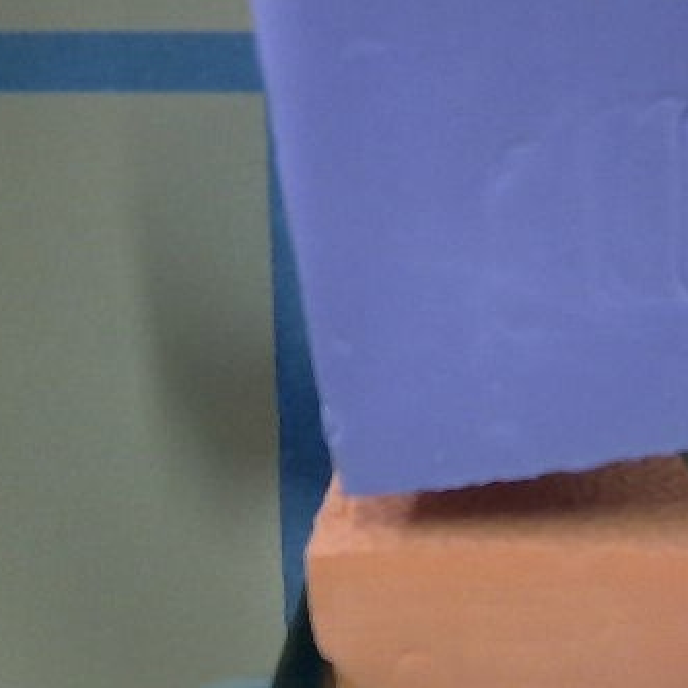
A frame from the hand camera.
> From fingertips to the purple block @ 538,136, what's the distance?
Approximately 85 mm.
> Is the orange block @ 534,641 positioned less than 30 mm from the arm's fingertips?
No.
